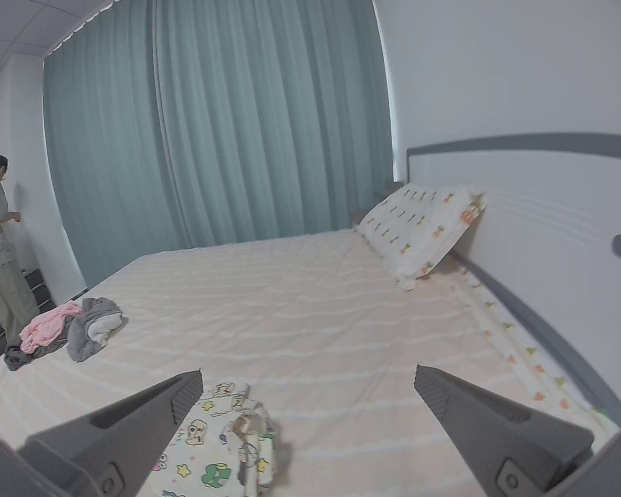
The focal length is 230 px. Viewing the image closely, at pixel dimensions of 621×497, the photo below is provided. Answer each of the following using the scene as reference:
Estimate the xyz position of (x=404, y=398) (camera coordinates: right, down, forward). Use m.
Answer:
(0.171, 0.265, 0.340)

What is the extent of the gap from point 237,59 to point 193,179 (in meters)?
0.952

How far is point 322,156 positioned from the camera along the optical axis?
1552 millimetres

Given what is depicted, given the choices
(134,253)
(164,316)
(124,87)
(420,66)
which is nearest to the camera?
(164,316)

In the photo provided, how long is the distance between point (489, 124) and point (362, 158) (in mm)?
1108

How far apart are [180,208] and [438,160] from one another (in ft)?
5.866

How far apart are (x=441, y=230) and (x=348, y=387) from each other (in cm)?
57.5

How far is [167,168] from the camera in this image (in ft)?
5.154

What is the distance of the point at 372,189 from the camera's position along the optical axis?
1.693m

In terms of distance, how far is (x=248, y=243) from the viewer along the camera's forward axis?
142.7cm

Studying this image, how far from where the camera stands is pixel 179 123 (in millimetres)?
1457

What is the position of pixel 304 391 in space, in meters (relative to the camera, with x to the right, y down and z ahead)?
(-0.010, 0.273, 0.389)

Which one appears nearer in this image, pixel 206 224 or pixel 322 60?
pixel 322 60

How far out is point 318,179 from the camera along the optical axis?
1614mm

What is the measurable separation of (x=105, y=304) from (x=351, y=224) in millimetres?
1634

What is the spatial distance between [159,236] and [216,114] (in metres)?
1.115

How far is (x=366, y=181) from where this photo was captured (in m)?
1.671

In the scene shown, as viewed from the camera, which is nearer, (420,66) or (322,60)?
(420,66)

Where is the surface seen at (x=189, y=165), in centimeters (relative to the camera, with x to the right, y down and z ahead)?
(-91.9, -64.7, 156.3)

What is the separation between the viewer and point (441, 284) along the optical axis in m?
0.672

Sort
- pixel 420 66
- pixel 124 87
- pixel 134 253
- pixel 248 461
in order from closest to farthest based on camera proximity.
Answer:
pixel 248 461 → pixel 420 66 → pixel 124 87 → pixel 134 253

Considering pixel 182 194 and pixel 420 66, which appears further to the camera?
pixel 182 194

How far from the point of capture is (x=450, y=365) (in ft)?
1.262
